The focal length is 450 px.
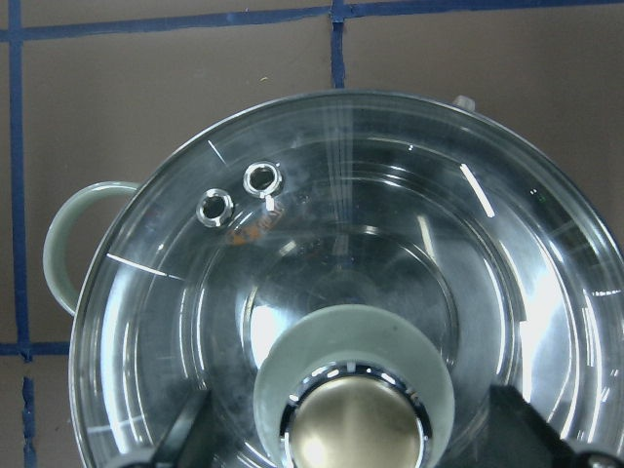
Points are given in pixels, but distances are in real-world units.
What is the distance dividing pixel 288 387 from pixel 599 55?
0.32m

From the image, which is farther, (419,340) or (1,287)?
(1,287)

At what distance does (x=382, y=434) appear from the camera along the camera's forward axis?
0.423 ft

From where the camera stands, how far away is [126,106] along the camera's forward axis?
0.33 m

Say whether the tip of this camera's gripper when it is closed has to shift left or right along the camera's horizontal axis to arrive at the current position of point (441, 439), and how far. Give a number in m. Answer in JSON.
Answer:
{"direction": "right", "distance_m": 0.028}

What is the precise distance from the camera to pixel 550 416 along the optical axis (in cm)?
20.3

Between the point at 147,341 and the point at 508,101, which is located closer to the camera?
the point at 147,341

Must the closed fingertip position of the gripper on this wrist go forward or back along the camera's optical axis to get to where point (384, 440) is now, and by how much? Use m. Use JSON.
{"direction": "back", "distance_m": 0.031}

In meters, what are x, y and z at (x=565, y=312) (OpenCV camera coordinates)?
(0.109, 0.036, 0.198)

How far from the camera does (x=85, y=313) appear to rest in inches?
7.63

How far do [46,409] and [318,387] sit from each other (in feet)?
0.99

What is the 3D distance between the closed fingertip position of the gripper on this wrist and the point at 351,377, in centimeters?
3.3

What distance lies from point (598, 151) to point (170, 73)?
312mm

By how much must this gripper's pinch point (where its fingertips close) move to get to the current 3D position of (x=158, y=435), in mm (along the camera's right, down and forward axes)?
(-84, 33, 45)

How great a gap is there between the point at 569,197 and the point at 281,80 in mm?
216

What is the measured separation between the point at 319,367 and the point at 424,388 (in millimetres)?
35

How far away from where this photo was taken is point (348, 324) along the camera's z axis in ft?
0.50

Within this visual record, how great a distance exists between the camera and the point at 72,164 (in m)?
0.34

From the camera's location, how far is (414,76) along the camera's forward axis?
322 mm

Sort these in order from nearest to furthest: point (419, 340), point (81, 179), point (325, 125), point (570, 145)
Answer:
point (419, 340) → point (325, 125) → point (570, 145) → point (81, 179)

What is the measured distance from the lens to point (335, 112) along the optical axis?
195mm

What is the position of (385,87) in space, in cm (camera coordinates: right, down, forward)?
(4.8, -10.3, 32.3)

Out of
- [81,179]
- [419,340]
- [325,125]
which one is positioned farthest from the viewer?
[81,179]

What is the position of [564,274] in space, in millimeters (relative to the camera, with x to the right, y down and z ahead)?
(107, 19, 196)

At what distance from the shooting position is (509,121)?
31.8 centimetres

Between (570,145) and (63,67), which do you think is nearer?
(570,145)
